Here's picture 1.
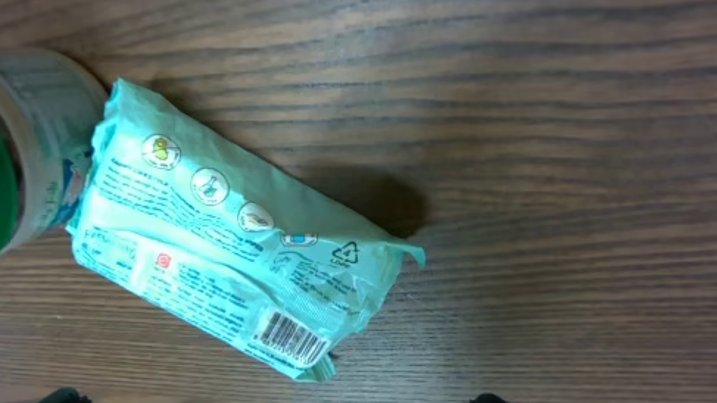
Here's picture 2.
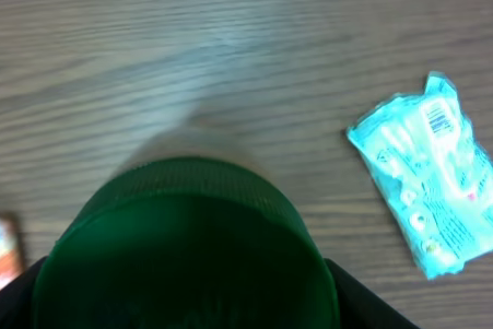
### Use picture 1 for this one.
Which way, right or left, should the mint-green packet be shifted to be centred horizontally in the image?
Right.

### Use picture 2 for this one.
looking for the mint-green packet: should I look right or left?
Right.

